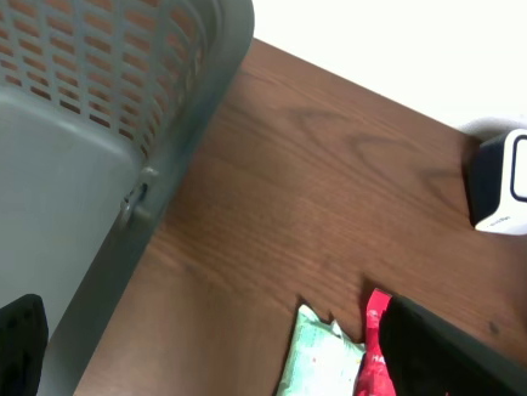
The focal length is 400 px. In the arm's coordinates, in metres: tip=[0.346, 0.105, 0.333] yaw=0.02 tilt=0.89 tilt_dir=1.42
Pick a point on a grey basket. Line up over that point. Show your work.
Grey basket: pixel (26, 74)
Going straight down, the gripper lands at: (138, 342)
Gap right in the picture ≈ -0.146 m
Gap up in the picture ≈ 0.269 m
Picture right, in the arm's axes = (cos(yaw), sin(yaw)) = (cos(0.02), sin(0.02)) = (1.000, 0.020)
Picture up, in the arm's axes = (-sin(yaw), cos(yaw)) = (-0.020, 1.000)
Move = gap right × picture right + gap up × picture up = -0.146 × (1.000, 0.020) + 0.269 × (-0.020, 1.000) = (-0.151, 0.266) m
Target = tip + move = (0.346, 0.105) + (-0.151, 0.266) = (0.195, 0.371) m
Length of the move = √((-0.151)² + 0.266²) = 0.306 m
Already lined up (within 0.02 m)? 0.306 ≥ 0.02, so no
